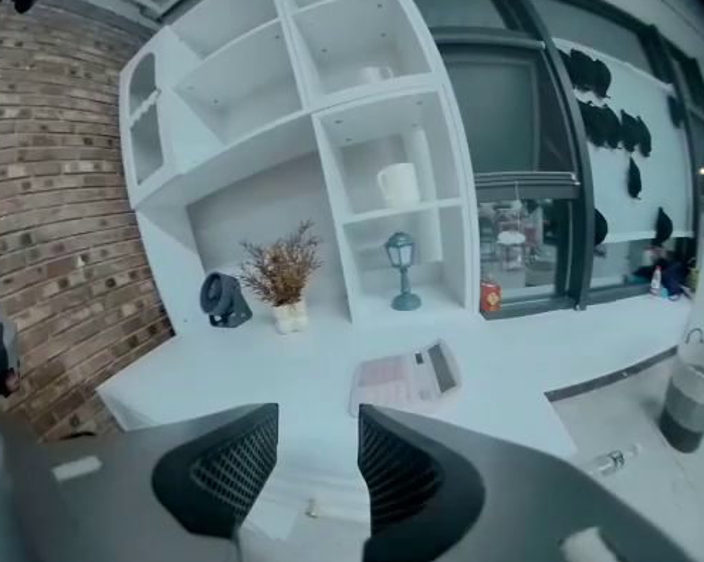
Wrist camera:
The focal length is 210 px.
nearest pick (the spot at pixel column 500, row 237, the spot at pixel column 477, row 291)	spot at pixel column 477, row 291
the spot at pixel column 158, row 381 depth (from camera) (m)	0.372
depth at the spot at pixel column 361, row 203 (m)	0.757
